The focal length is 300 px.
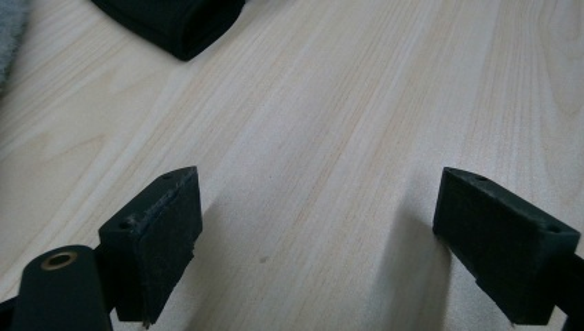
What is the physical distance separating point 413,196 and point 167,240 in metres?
0.09

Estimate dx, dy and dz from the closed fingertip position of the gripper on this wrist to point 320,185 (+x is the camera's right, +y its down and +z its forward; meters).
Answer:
(0.001, 0.000, 0.000)

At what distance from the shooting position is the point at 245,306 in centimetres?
9.4

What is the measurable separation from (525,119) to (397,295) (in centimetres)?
9.7

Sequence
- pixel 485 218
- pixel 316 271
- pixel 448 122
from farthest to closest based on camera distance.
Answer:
pixel 448 122
pixel 316 271
pixel 485 218

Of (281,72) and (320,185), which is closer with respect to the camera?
(320,185)

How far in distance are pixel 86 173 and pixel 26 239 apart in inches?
1.11

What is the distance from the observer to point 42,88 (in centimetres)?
13.2

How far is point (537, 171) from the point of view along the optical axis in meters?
0.12

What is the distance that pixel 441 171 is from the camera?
0.12 meters

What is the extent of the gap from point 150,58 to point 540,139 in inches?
6.92

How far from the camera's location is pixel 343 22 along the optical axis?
6.08 inches

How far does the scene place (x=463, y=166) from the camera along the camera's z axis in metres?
0.12

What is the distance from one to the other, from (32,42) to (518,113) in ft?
0.75

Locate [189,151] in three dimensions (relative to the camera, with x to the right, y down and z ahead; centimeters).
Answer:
(-4.1, -0.6, 11.9)

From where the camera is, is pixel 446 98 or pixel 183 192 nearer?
pixel 183 192

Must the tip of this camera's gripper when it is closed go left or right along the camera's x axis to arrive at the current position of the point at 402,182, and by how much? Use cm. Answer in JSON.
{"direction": "right", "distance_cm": 3.3}

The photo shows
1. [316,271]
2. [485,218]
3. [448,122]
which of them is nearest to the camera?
[485,218]

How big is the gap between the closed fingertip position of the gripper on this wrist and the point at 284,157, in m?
0.02

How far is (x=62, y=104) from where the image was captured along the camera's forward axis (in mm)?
128

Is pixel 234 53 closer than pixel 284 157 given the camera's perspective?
No

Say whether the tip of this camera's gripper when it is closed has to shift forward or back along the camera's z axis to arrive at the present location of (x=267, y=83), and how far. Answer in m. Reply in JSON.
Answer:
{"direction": "forward", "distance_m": 0.022}

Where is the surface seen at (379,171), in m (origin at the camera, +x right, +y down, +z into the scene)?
(0.034, 0.002, 0.116)

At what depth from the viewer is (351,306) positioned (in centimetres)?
9.4

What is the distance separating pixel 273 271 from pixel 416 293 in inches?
1.85

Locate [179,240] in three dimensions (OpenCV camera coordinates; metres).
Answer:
(-0.029, 0.019, 0.077)

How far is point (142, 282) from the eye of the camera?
6.1 centimetres
